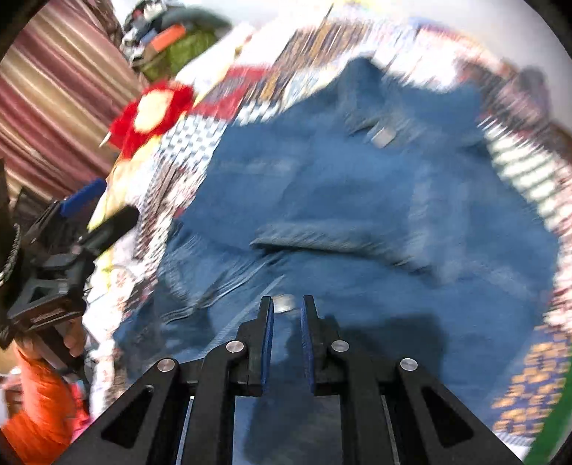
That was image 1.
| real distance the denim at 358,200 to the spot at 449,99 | 7.0 inches. |
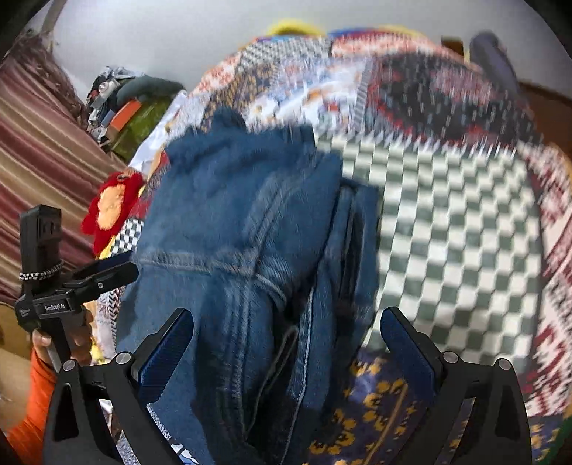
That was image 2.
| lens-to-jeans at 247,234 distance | 4.8 inches. |
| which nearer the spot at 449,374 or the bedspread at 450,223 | The spot at 449,374. |
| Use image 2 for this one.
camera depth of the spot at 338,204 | 5.4 inches. |
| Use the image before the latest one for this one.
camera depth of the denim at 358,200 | 8.4 inches. |
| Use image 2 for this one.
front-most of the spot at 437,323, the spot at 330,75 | The spot at 437,323. |
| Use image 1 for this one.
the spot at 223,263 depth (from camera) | 9.4 inches. |
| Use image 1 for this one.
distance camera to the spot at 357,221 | 8.1 inches. |
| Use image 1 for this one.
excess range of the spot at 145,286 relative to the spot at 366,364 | 10.5 inches. |
